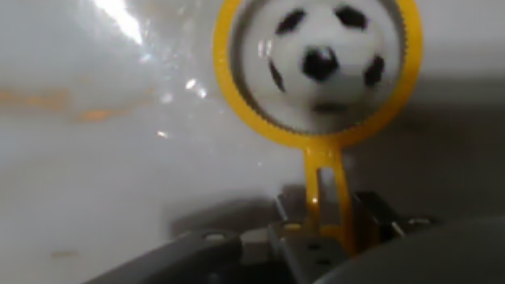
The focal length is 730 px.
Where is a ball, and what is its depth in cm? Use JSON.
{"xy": [325, 58], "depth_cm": 23.9}
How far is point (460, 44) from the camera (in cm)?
23.9
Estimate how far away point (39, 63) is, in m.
0.24
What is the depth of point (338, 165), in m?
0.23
